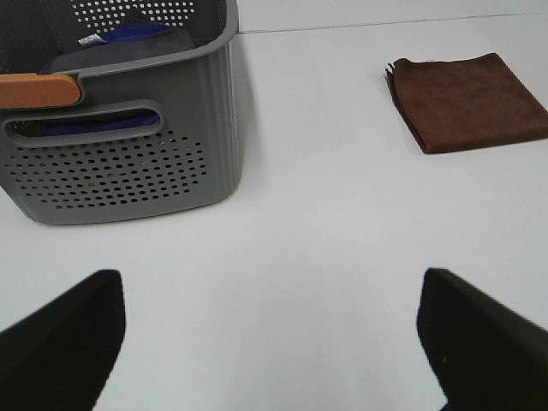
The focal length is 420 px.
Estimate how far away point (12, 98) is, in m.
0.29
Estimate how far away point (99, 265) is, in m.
0.39
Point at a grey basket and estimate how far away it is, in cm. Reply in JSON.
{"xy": [128, 171], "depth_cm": 37.2}
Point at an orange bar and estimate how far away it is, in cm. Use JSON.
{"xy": [38, 90], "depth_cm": 28.5}
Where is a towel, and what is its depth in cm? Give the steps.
Pixel: (469, 101)
Endpoints: (397, 107), (537, 99)
Apparent size = sqrt((537 - 397)^2 + (107 - 99)^2) = 140 px
Physical size ≈ 16.8 cm
Depth = focal length * physical size / apparent size = 420 * 16.8 / 140 = 50.4 cm
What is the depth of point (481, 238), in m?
0.41
